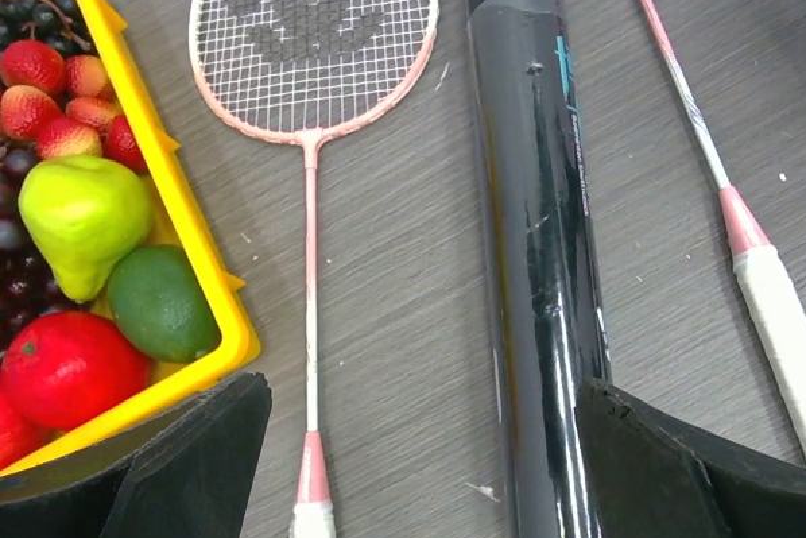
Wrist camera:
[request] What's the remaining forward stroke to the glossy tube? Reply in plain English.
[reply] 12.2 cm from the fingertips.
[request] Identify whether the glossy tube is left or right of the gripper in the image. Reply in plain English.
[reply] Going by the photo, right.
